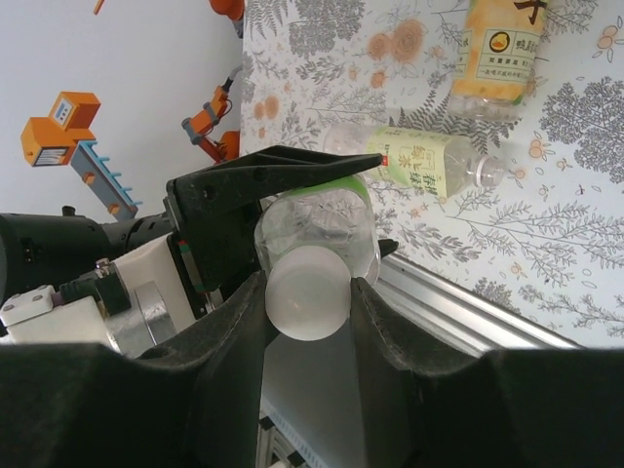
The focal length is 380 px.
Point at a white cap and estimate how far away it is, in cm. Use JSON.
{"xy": [304, 293], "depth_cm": 14.7}
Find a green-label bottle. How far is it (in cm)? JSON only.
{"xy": [327, 217], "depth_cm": 19.0}
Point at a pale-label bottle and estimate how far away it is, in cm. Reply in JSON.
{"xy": [419, 161], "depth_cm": 39.1}
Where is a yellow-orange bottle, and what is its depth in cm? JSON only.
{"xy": [497, 50], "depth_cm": 31.3}
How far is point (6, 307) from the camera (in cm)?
13.7
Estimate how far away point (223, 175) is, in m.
0.19
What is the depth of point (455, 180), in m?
0.39
